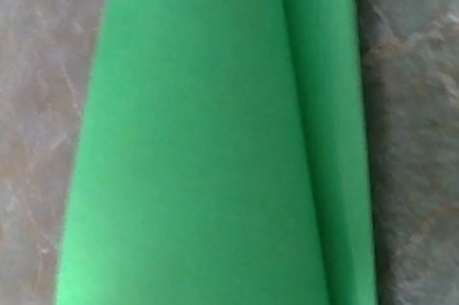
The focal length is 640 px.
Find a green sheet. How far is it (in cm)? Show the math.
Pixel: (218, 271)
Endpoints: (68, 211), (368, 191)
Apparent size = sqrt((368 - 68)**2 + (211 - 191)**2) = 301 px
Actual size ~ 5.0 cm
Distance = focal length * actual size / apparent size = 640 * 5.0 / 301 = 10.6 cm
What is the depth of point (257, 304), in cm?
10.6
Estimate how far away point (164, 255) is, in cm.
10.2
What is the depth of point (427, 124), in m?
0.103
